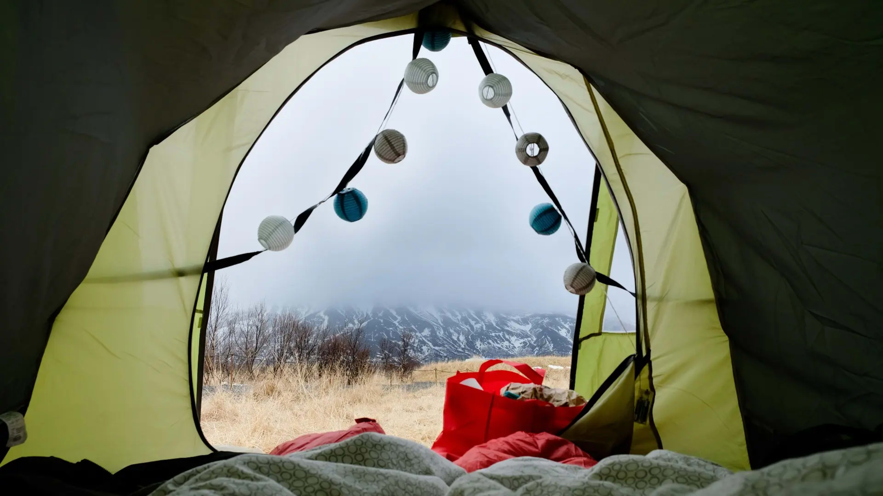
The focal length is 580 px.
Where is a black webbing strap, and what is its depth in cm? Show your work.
Position in the image: (536, 169)
Edges: (467, 23), (629, 293)
Size in pixels = sqrt((629 - 467)**2 + (293 - 23)**2) = 315 px
Physical size ~ 98.9 cm
Distance from the camera = focal length * physical size / size in pixels = 580 * 98.9 / 315 = 182.1 cm
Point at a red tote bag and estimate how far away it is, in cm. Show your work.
Position in the image: (494, 410)
Edges: (443, 420), (581, 406)
Size in pixels = sqrt((581 - 443)**2 + (420 - 406)**2) = 139 px
Physical size ~ 37.5 cm
Distance from the camera = focal length * physical size / size in pixels = 580 * 37.5 / 139 = 156.5 cm
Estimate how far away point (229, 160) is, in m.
1.51
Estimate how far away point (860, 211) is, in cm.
109.0
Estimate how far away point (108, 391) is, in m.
1.29
